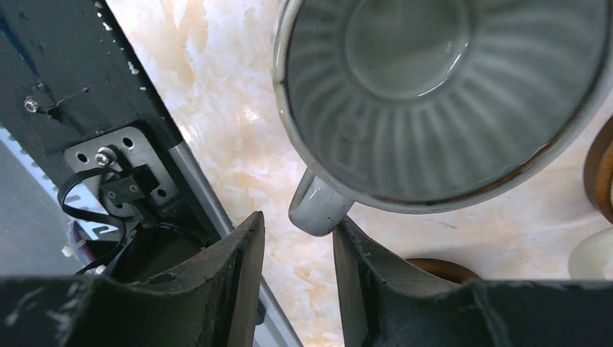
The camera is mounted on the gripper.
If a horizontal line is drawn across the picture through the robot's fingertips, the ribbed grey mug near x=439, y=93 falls above it.
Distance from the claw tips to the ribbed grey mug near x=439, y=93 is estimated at 3.5 inches.
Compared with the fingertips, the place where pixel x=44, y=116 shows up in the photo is higher.
